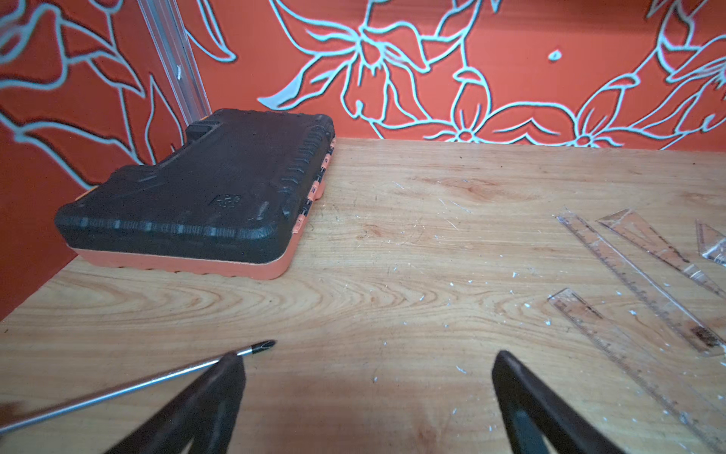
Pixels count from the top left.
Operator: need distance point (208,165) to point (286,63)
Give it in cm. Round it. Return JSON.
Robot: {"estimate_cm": 24}
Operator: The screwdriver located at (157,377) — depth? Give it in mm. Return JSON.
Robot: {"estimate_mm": 169}
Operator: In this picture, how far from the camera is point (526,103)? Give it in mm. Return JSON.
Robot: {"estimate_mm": 446}
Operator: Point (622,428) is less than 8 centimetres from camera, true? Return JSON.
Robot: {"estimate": false}
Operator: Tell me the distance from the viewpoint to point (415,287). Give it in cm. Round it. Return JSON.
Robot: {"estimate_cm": 23}
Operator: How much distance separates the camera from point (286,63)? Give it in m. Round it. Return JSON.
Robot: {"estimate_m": 0.41}
